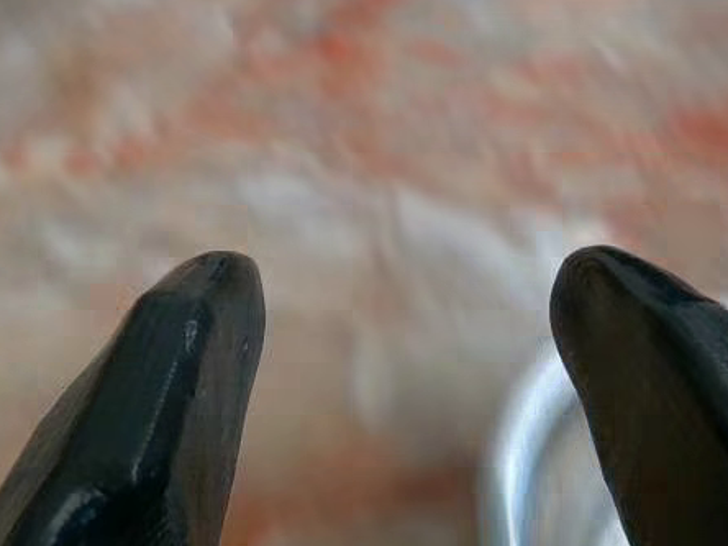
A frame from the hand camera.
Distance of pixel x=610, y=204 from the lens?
24.4 cm.
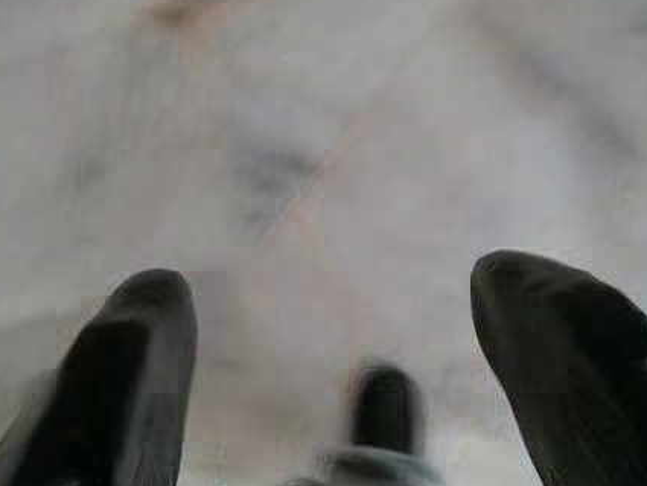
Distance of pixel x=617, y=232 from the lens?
67.4 cm.
